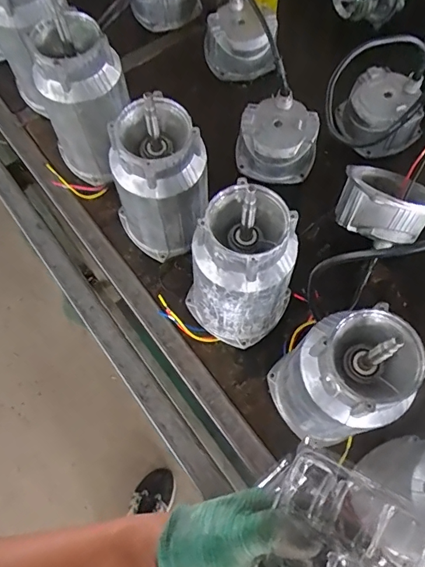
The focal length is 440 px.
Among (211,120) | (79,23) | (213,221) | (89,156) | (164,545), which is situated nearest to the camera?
(164,545)

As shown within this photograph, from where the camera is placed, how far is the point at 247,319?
0.556 m

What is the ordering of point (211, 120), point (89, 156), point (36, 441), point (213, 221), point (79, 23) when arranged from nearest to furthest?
point (213, 221) → point (79, 23) → point (89, 156) → point (211, 120) → point (36, 441)

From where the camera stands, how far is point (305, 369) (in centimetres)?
44.5

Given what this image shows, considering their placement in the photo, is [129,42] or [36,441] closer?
[129,42]

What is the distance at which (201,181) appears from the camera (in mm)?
566

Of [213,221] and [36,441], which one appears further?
[36,441]

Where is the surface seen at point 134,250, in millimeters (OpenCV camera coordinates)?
(-122, -51, 691)

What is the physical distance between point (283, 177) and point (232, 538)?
56.3 cm

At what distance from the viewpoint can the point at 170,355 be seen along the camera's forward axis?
0.633 m

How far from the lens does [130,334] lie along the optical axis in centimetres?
128.2

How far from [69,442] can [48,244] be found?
1001mm

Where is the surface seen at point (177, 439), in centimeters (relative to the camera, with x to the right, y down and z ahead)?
(-4.7, 21.1, 58.7)

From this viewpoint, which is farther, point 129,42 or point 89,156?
point 129,42

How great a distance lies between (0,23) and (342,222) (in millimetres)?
571

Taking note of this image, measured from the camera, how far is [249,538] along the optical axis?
0.949ft

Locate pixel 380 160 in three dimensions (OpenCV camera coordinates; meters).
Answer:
(0.285, -0.209, 0.747)

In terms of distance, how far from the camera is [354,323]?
0.428 metres

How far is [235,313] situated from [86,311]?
246 millimetres

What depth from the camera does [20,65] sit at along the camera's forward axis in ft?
2.367

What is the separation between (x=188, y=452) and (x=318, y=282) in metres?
0.304

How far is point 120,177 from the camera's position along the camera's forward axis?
0.533 metres

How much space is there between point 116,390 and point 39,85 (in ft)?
3.700
